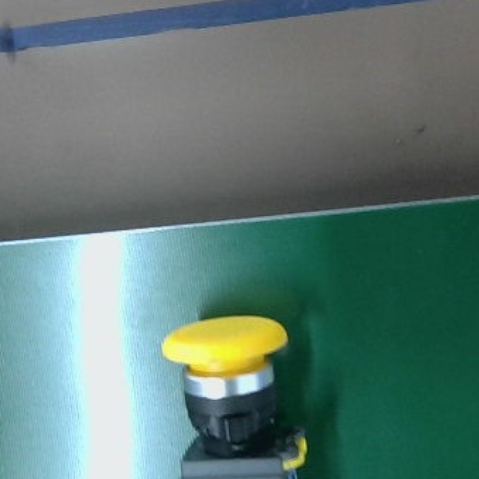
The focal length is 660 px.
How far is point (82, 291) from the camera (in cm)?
23.2
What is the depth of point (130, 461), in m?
0.236
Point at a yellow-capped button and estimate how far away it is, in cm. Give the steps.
Pixel: (231, 345)
Endpoints: (165, 355), (288, 338)
Apparent size = √((288 - 165)² + (355 - 338)²) = 124 px
Actual size ≈ 4.0 cm
Distance from the camera = focal length · actual size / apparent size = 660 · 4.0 / 124 = 21.3 cm
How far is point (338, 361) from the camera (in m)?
0.221
